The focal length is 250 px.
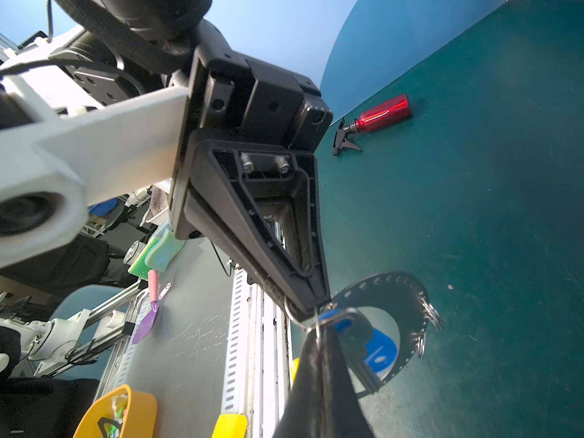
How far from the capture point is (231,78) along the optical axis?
0.353ft

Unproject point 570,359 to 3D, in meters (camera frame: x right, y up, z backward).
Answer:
(0.268, -0.127, -0.220)

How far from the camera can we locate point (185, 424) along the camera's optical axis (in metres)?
0.476

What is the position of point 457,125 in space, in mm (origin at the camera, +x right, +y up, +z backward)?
(307, 163, -414)

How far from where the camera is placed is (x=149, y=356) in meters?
0.640

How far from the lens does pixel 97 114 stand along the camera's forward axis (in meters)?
0.096

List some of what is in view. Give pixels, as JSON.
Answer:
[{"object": "keyring", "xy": [400, 282]}]

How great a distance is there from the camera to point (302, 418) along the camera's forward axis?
0.064 metres

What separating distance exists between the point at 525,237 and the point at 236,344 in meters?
0.486

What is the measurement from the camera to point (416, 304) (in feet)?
0.387

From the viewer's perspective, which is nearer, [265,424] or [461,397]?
[461,397]

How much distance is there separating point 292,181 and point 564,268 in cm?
33.0

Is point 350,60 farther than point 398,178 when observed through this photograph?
Yes

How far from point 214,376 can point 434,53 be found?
82.3 centimetres

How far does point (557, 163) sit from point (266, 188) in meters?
0.409

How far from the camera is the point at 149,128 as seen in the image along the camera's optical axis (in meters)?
0.113

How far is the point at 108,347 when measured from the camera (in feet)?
2.525

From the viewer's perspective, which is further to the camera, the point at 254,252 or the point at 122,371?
the point at 122,371
